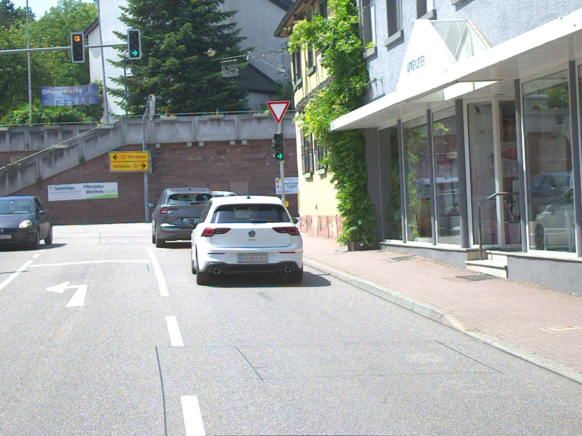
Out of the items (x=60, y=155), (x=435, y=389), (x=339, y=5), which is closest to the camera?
(x=435, y=389)

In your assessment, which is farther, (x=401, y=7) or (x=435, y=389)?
(x=401, y=7)

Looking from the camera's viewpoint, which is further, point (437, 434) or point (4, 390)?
point (4, 390)

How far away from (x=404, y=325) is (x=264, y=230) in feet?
19.0

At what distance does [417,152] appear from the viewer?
2423 cm

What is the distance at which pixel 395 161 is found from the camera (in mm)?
26480

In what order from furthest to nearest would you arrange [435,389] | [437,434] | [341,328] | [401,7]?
[401,7] > [341,328] > [435,389] > [437,434]

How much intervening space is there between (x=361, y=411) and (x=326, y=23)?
24695mm

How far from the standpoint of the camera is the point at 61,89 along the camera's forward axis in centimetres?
6963

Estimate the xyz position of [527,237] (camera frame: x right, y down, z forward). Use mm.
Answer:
(3820, 309, 20112)

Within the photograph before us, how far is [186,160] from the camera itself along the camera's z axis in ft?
210

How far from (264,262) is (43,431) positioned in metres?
11.6

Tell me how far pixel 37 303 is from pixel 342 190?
15.7 meters

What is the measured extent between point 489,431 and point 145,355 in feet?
14.6

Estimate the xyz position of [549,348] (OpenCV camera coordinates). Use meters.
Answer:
(2.41, 1.21, 11.63)

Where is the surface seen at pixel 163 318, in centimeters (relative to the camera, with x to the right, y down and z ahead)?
(-155, 122, 1519)

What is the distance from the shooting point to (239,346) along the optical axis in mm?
12454

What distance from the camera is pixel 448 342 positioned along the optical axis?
12679mm

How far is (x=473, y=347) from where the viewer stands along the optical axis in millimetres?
12296

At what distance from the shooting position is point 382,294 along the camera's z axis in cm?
1841

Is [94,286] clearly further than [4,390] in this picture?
Yes

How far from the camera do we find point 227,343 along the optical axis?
498 inches

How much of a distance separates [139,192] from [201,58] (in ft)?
30.7
